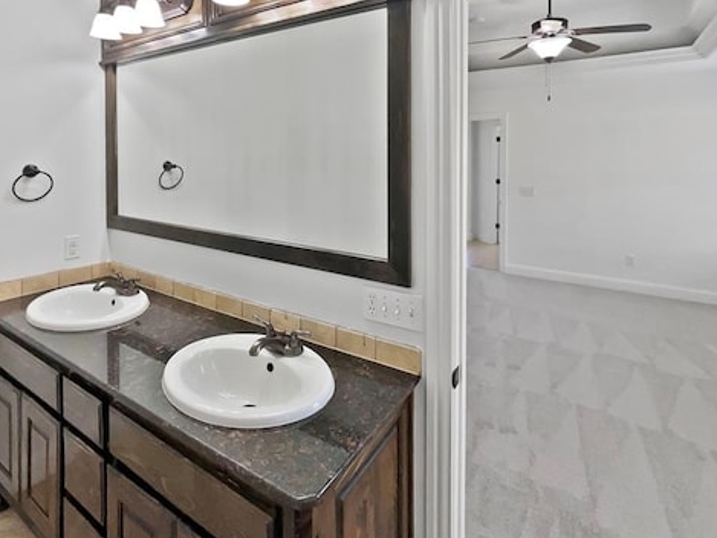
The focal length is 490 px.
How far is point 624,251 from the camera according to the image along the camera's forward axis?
6.06 m

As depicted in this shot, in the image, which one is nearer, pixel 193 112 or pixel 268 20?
pixel 268 20

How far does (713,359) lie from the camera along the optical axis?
3.90 m

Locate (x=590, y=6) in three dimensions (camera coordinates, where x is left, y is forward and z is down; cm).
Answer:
(-197, 442, -222)

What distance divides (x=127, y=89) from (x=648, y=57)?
505cm

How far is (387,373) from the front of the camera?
4.74 ft

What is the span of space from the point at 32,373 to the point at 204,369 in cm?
71

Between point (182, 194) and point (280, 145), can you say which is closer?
point (280, 145)

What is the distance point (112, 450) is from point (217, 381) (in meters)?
0.35

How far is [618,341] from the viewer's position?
14.1 feet

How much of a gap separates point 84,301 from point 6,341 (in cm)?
37

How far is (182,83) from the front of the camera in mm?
2087

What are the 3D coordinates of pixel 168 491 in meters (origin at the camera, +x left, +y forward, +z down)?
(0.47, 1.18, 0.55)

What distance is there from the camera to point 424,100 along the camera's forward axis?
1.35 m

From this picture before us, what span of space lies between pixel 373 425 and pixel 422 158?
719 mm

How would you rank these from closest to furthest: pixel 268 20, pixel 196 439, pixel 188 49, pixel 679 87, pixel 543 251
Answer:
pixel 196 439 < pixel 268 20 < pixel 188 49 < pixel 679 87 < pixel 543 251

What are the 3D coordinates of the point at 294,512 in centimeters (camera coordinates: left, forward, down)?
(13, 94, 48)

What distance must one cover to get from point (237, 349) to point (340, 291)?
1.23 ft

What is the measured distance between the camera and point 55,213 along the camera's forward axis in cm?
228

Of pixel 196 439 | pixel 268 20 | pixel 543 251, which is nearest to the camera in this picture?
pixel 196 439

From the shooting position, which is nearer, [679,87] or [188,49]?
[188,49]

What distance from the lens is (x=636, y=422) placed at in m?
2.89

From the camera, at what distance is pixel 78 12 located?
2292 millimetres
